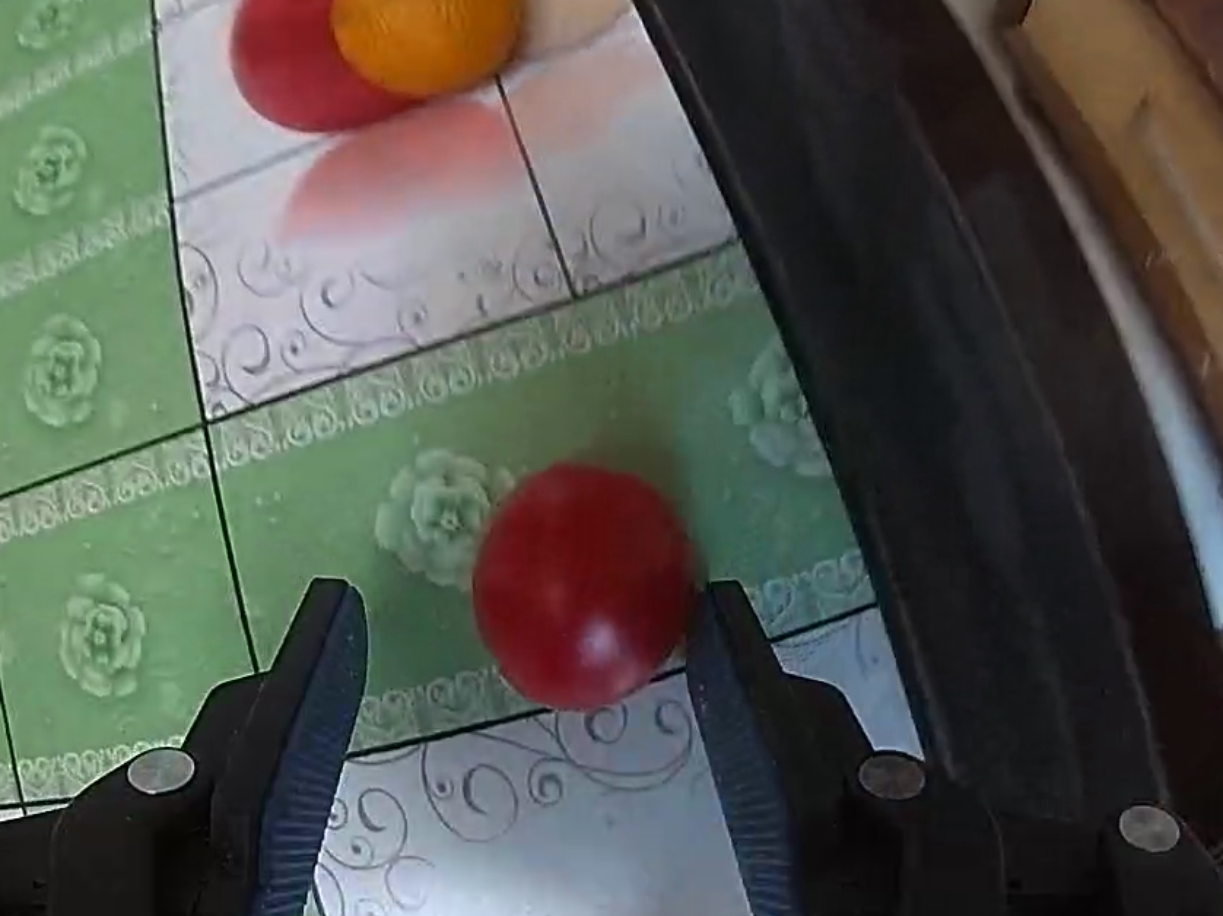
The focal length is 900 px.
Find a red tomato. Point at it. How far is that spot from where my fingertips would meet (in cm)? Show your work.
Where the fingertips would meet: at (522, 618), depth: about 12.9 cm
Red tomato: at (583, 584), depth: about 10.6 cm
Forward = object depth - fingertip depth = 10.6 - 12.9 = -2.3 cm
Right of the fingertips: about 0.7 cm
Down from the fingertips: about -1.1 cm
Distance = sqrt(forward^2 + right^2 + down^2) = sqrt((-2.3)^2 + 0.7^2 + (-1.1)^2) = 2.6 cm
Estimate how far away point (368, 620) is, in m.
0.135
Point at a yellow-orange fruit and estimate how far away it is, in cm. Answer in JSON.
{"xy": [425, 8], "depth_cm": 13.6}
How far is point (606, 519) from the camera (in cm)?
10.9
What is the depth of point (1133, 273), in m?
0.756
